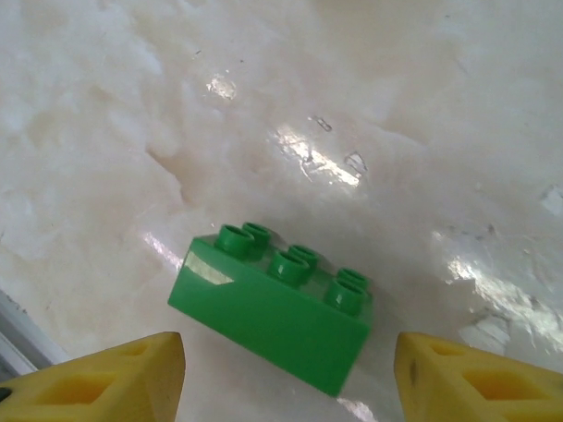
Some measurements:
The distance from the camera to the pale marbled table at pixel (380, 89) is 4.3 inches.
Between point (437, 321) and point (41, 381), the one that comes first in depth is point (41, 381).
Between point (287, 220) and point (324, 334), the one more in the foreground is point (324, 334).
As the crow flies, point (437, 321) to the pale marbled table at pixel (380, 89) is 2.8 inches.
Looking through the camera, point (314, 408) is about 4.5 inches away.
